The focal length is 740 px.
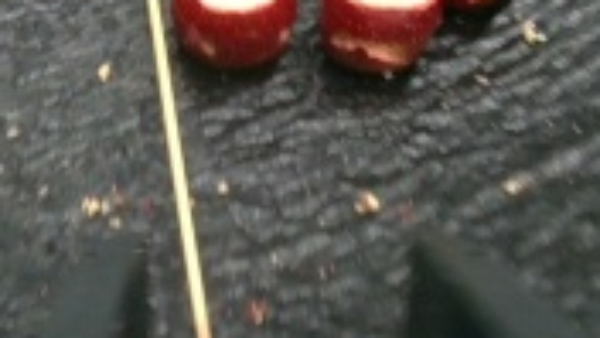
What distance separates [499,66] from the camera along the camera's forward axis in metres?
0.197

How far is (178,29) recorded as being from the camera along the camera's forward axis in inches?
7.11

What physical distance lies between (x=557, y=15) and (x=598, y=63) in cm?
1.8

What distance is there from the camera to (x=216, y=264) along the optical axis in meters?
0.155

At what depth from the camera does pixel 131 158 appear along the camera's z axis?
167 mm

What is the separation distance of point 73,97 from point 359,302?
0.269 feet

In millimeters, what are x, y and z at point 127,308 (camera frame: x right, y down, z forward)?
(-20, 16, 84)

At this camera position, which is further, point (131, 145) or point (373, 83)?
point (373, 83)

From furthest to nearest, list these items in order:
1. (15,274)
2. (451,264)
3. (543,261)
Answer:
(543,261) → (15,274) → (451,264)

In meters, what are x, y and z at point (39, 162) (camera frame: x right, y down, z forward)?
(-0.058, -0.002, 0.160)

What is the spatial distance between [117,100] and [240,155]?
0.032 meters

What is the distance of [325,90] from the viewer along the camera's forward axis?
18.9cm

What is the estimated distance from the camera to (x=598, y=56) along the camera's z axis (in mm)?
196

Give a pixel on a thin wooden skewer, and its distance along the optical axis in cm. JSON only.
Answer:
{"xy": [175, 182], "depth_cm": 16.5}

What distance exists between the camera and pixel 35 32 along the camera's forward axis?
0.181 meters

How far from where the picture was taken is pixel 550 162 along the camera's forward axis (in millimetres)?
180

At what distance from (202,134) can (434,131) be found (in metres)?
0.055
